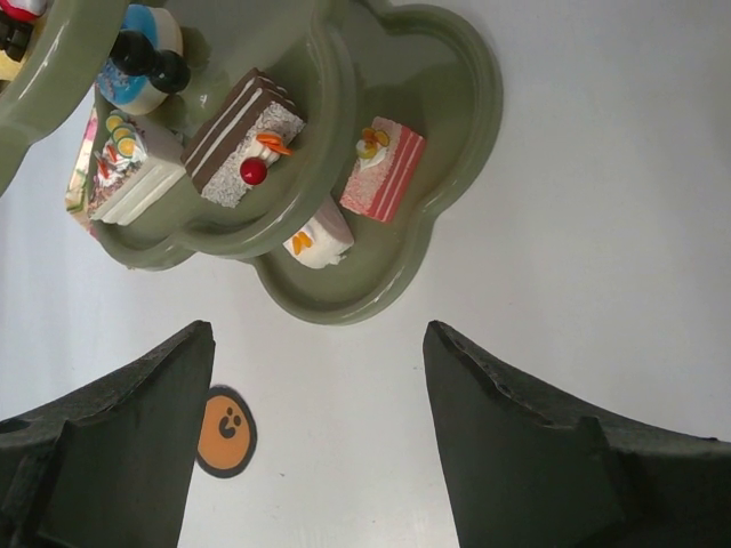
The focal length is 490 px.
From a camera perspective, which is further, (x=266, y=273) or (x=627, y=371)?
(x=266, y=273)

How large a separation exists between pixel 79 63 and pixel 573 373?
0.286m

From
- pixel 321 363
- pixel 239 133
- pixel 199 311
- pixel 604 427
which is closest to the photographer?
pixel 604 427

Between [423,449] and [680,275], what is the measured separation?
7.31 inches

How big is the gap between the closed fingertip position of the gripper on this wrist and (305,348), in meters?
0.257

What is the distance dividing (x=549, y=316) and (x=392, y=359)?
0.111 meters

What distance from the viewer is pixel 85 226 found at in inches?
22.59

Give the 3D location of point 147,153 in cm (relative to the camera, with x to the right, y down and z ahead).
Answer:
(-12.4, -6.8, 26.9)

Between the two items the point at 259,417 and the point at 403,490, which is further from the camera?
the point at 259,417

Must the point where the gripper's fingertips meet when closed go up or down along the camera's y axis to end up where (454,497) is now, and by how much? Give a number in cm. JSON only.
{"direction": "down", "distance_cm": 3.6}

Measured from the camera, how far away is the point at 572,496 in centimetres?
6.5

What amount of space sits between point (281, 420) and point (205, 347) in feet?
0.959

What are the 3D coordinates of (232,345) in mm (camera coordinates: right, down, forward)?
(-123, 66, 445)

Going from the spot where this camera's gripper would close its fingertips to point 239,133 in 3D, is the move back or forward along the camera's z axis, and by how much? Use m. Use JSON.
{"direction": "forward", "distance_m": 0.087}

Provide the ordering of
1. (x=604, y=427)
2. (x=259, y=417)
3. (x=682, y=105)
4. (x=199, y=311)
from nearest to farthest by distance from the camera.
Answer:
(x=604, y=427) < (x=682, y=105) < (x=259, y=417) < (x=199, y=311)

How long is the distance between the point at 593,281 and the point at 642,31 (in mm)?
144

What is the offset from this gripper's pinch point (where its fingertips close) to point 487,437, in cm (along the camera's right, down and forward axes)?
(3.7, 1.4, -5.3)

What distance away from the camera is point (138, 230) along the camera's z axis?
12.04 inches

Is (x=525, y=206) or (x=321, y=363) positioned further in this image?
(x=321, y=363)

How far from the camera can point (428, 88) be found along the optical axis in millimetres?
355

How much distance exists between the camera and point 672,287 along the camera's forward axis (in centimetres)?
27.3

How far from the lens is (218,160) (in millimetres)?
241

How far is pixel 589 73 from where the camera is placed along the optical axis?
0.996ft

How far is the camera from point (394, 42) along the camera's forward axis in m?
0.373

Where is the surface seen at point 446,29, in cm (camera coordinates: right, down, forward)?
(5.5, -17.0, 34.6)

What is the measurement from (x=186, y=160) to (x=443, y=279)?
0.600ft

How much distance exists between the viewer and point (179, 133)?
29.8cm
